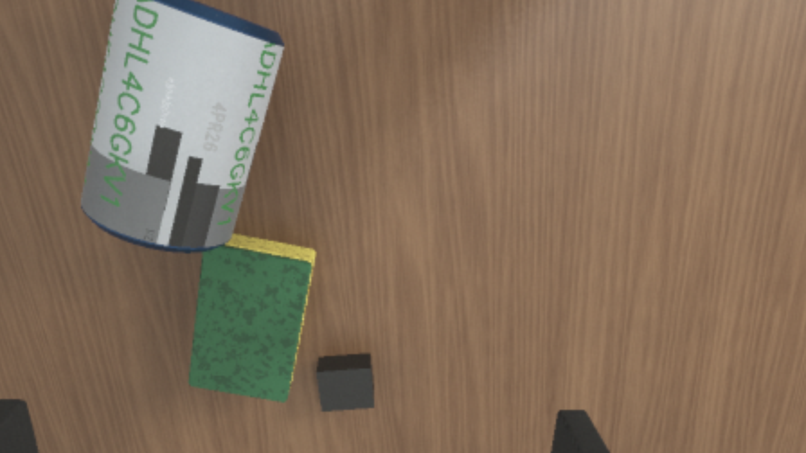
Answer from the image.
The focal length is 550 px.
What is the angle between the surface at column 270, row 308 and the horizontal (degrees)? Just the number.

0

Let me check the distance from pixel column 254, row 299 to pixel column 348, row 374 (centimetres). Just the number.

8

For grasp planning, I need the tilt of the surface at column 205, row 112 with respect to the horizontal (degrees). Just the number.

29

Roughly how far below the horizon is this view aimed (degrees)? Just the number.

73

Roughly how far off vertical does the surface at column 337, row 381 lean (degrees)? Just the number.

90

